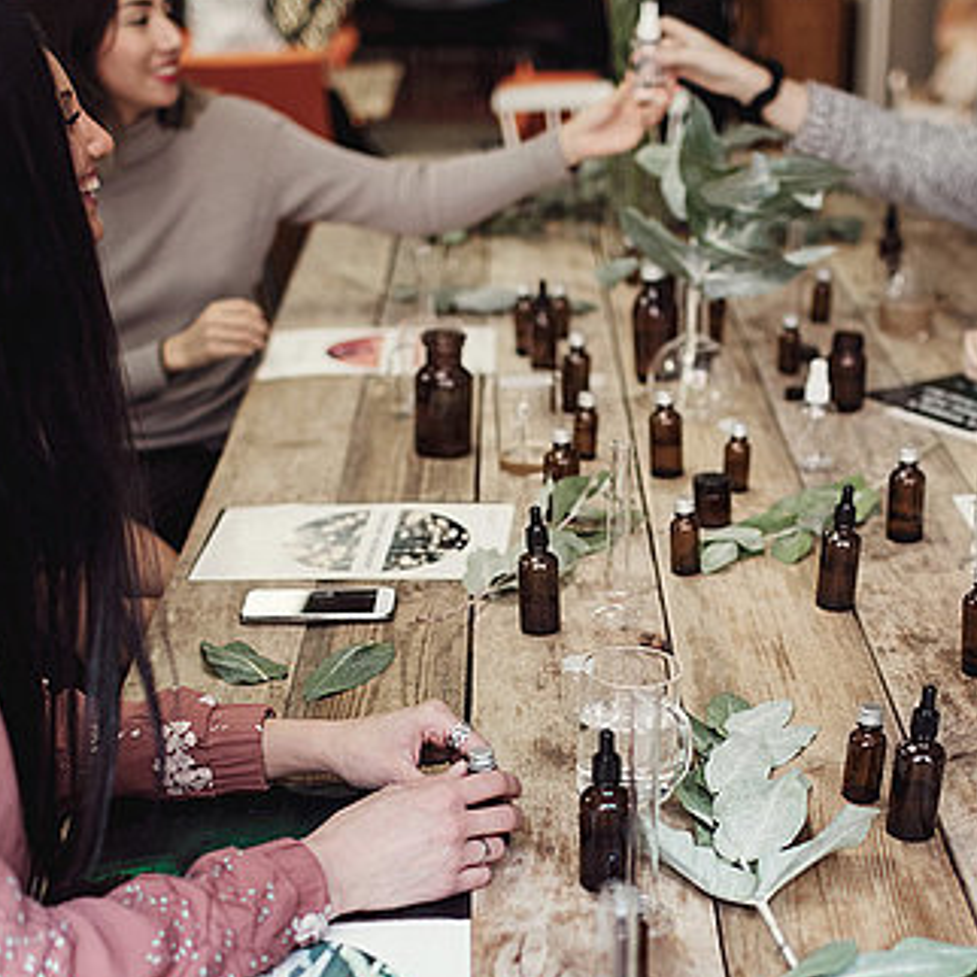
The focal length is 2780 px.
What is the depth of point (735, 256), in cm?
283.0
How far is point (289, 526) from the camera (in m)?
2.504
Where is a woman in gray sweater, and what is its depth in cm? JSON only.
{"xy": [232, 198], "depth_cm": 321.3}
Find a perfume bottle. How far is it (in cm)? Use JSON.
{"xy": [917, 775], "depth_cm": 197.4}
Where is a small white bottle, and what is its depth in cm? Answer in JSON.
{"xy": [817, 417], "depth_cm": 267.3}
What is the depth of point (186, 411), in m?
3.173
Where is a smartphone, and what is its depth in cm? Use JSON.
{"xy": [320, 605], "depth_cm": 232.3}
